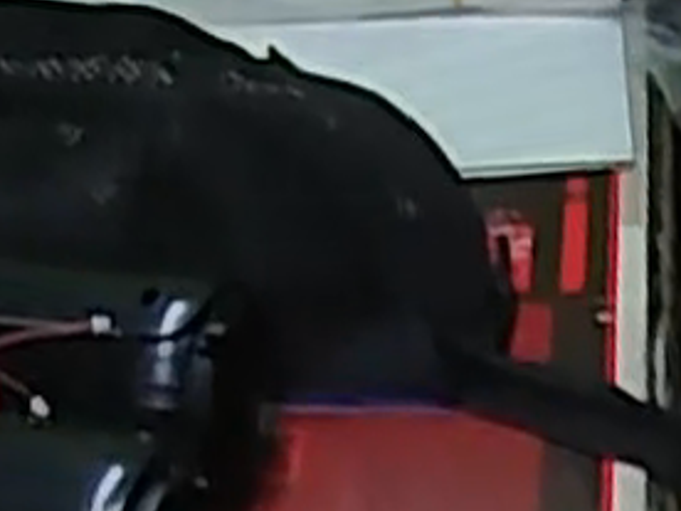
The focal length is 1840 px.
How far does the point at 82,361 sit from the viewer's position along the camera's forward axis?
1.605ft

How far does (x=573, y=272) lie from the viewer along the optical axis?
1.960ft

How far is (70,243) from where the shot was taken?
583 millimetres

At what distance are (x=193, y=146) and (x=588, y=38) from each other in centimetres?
20.1

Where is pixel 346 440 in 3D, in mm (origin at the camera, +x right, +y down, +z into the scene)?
(2, 54, 538)

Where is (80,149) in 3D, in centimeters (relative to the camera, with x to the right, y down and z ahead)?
(-8.1, -3.3, 57.3)

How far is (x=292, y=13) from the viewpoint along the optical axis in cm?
71.5

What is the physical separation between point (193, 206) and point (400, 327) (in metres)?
0.073

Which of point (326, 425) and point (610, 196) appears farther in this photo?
point (610, 196)

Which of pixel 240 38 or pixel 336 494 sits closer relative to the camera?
pixel 336 494

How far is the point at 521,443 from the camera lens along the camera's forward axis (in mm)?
529

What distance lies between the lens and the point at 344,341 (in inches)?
21.84

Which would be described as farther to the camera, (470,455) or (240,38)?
(240,38)

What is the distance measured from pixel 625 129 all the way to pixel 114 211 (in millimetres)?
187

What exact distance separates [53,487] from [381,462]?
0.372ft

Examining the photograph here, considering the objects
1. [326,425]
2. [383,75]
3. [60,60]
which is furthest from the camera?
[383,75]

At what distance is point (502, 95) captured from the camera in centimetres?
67.7

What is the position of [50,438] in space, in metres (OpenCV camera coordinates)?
(-0.072, 0.046, 0.462)

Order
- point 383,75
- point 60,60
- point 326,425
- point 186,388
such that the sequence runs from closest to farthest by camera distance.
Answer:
point 186,388
point 326,425
point 60,60
point 383,75

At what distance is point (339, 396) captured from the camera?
0.552 metres

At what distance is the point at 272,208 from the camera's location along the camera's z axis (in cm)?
56.1
